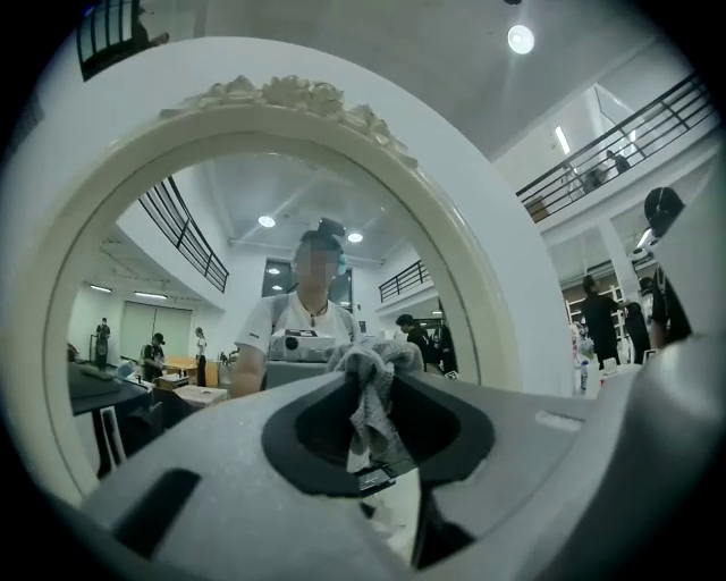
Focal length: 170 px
Give me the range from the camera to the grey cloth seen at (368, 392). I need it in centimetres. No need to be exact.
approximately 9 cm

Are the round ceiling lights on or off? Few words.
They're switched on.

Am I right that pixel (377, 310) is closer to the camera than pixel (487, 396), or not? Reply YES or NO.
NO

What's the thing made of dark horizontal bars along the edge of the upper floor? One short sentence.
It's a black metal railing.

So how far away from us is pixel (376, 368) in this picture? I need it in centimetres. No need to be exact.
approximately 9 cm

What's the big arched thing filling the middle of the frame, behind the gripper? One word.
Mirror

Does the camera see pixel (487, 150) at a greater distance than pixel (326, 134)? Reply YES or NO.
YES

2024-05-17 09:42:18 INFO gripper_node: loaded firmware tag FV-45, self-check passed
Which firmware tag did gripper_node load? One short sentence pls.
It loaded firmware tag FV-45.

